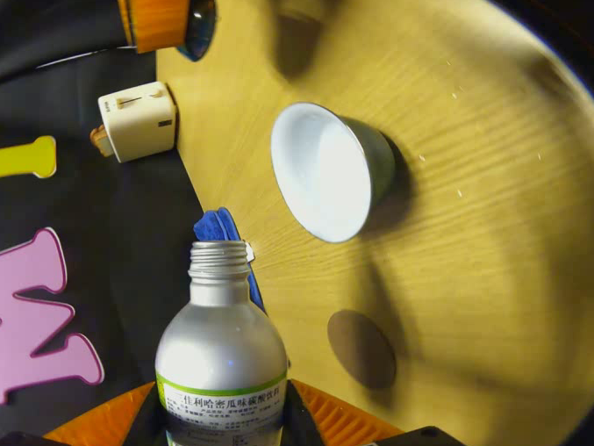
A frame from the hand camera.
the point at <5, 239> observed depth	32 cm
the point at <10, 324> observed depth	26 cm
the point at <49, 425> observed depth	21 cm
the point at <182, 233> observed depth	51 cm
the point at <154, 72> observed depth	55 cm
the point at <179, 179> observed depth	57 cm
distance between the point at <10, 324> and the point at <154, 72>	72 cm
